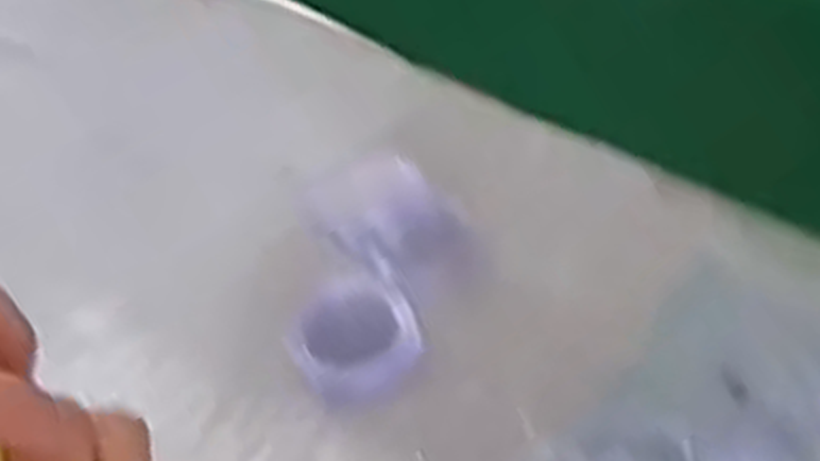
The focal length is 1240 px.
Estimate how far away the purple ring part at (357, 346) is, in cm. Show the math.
Endpoints: (357, 268), (357, 406)
True size ≈ 5.4 cm
Size in the image = 406 - 268 = 138 px
Depth = focal length * true size / size in the image = 1240 * 5.4 / 138 = 48.5 cm
